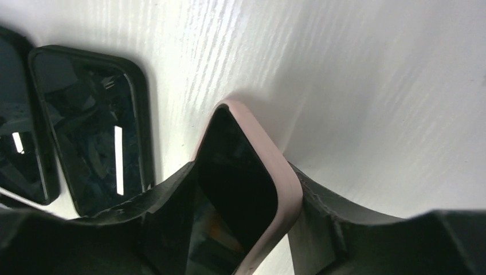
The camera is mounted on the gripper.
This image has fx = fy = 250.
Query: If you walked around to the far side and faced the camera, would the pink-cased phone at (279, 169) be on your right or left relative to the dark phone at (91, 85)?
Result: left
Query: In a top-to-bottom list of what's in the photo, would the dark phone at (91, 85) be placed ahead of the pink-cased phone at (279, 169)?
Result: yes
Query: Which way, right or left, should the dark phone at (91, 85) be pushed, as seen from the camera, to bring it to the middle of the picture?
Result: right
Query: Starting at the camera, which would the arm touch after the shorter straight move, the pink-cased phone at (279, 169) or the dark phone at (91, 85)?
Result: the pink-cased phone
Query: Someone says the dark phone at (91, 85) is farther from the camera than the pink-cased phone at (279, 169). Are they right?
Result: yes
